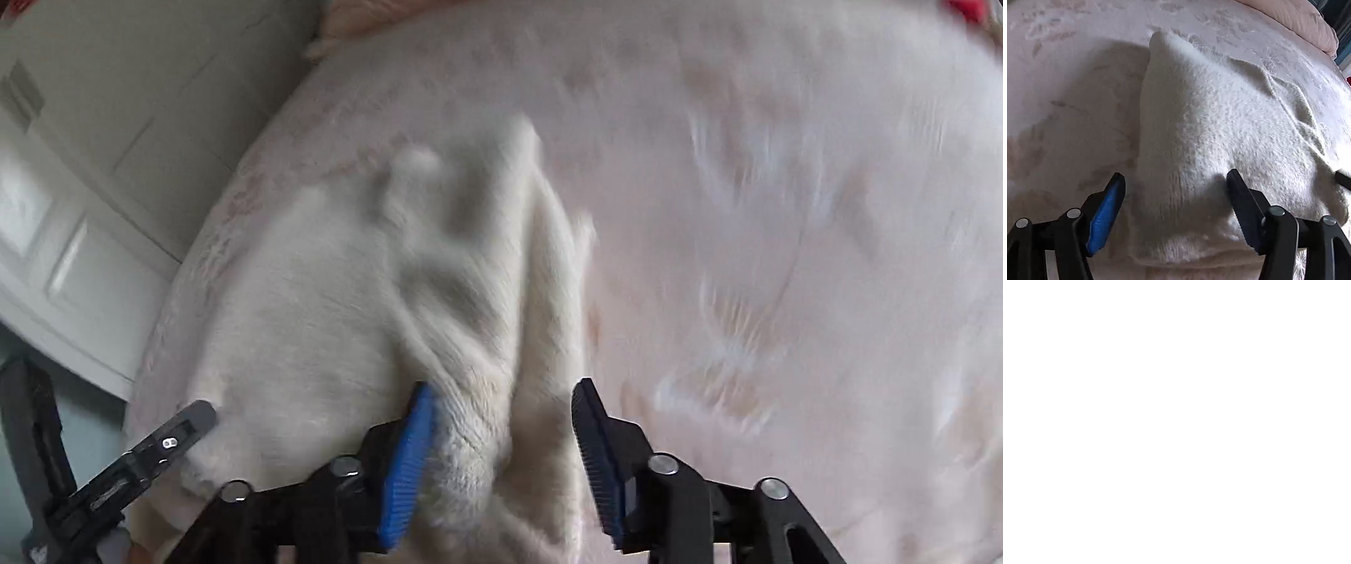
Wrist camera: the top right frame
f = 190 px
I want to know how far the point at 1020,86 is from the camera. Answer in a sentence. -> The camera is 15.9 centimetres from the point at 1020,86.
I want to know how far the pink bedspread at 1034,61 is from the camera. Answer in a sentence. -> The camera is 17.9 centimetres from the pink bedspread at 1034,61.
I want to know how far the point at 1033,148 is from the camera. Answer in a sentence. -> The camera is 14.1 centimetres from the point at 1033,148.
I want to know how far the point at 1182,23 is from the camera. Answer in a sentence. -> The camera is 36.2 centimetres from the point at 1182,23.
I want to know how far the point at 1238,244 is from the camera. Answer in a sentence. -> The camera is 11.5 centimetres from the point at 1238,244.
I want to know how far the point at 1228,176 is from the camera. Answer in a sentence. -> The camera is 12.2 centimetres from the point at 1228,176.
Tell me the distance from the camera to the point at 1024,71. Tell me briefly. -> Somewhere near 16.8 centimetres.
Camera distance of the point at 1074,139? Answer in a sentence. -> That's 16.3 centimetres.
